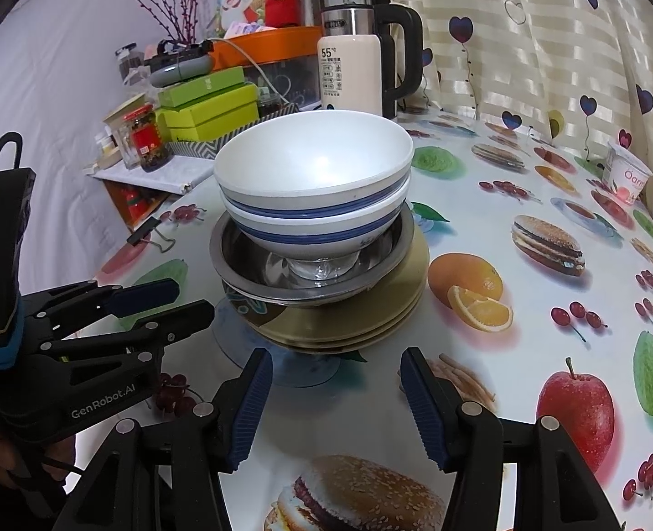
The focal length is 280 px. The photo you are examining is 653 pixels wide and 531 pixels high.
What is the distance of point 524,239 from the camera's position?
23.0cm

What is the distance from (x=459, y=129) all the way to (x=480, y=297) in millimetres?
414

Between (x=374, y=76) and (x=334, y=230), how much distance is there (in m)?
0.402

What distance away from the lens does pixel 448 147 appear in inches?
15.17

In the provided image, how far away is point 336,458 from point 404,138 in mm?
181

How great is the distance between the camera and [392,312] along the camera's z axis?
15.7 cm

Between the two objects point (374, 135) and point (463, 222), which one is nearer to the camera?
point (374, 135)

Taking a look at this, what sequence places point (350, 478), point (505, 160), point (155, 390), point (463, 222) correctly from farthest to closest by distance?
point (505, 160) → point (463, 222) → point (350, 478) → point (155, 390)

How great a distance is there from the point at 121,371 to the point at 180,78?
547 millimetres

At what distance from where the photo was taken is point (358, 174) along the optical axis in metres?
0.168

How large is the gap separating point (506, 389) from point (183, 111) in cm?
56.8

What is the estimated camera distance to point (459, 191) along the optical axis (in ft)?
0.962

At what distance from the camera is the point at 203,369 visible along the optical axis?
17.4 centimetres

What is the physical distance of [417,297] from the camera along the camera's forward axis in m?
0.168

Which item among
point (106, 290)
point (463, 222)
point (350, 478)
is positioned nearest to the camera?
point (350, 478)

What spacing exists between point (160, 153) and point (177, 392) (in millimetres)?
496

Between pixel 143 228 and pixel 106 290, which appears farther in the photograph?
pixel 143 228

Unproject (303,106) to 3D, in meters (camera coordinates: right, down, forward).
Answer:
(-0.060, -0.400, 0.622)

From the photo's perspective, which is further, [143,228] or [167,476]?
[143,228]

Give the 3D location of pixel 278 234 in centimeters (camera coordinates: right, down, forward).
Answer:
(-2.2, -1.4, 12.7)

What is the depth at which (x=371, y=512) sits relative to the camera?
0.103 m

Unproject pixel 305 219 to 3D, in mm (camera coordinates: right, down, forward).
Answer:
(-9, -20, 119)

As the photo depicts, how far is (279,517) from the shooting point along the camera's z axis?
103 mm
